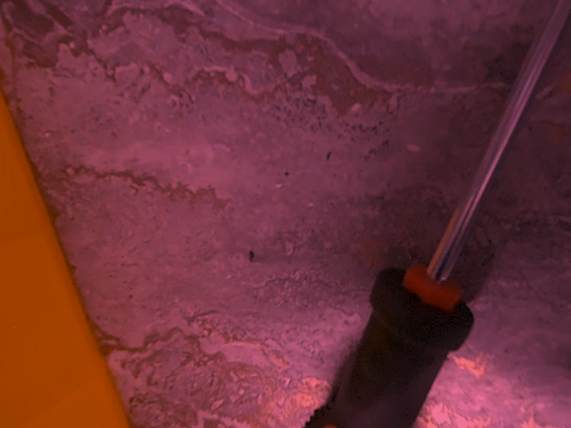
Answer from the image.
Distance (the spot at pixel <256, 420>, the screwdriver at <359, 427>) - 0.052 meters
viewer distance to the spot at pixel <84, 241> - 0.167 meters
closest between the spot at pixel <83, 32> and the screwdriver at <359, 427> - the screwdriver at <359, 427>
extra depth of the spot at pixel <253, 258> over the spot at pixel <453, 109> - 0.031 meters
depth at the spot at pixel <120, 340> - 0.169 meters
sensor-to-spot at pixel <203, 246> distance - 0.148 meters
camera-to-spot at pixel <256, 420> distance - 0.151 meters
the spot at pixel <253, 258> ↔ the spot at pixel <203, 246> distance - 0.016 meters
